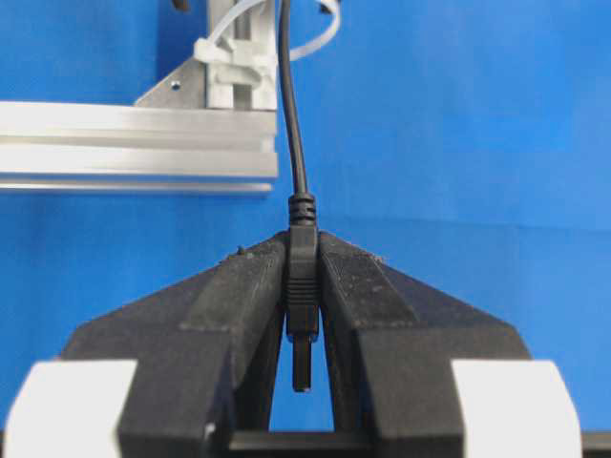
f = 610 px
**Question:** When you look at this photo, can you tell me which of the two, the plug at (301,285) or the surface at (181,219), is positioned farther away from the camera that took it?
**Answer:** the surface at (181,219)

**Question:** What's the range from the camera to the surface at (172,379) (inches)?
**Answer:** I'd estimate 2.7 inches.

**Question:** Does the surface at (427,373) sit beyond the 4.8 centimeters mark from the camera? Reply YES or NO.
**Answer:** YES

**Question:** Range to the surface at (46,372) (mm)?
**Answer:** 69 millimeters, roughly.

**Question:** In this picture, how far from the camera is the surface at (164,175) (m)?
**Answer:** About 0.244 meters.

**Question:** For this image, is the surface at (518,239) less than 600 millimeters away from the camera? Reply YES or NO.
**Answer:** YES

